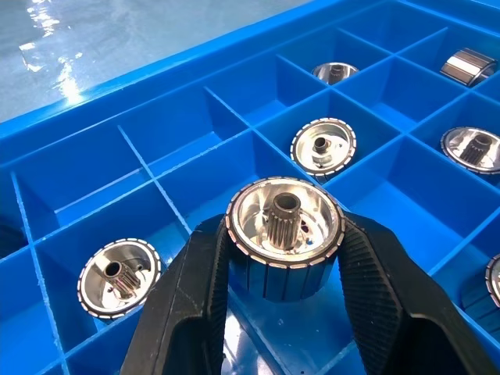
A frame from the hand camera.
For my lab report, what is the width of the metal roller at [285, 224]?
Roughly 32 millimetres.
